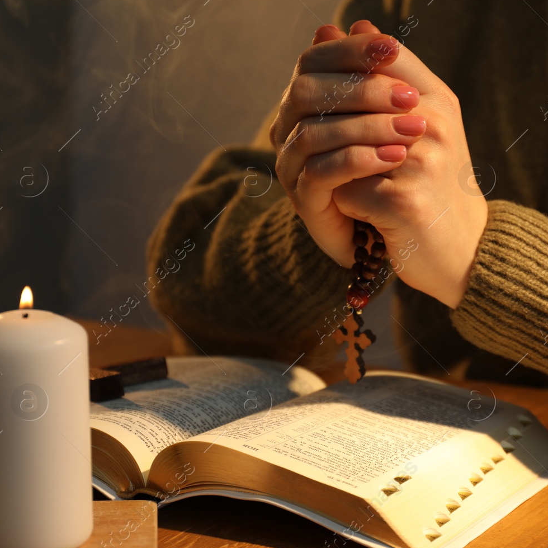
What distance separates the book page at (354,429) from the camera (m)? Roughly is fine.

0.53 m

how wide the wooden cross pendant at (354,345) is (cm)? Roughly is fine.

2 cm

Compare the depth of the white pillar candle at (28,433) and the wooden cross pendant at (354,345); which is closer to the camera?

the white pillar candle

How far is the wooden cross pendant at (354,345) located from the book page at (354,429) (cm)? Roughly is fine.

7 cm

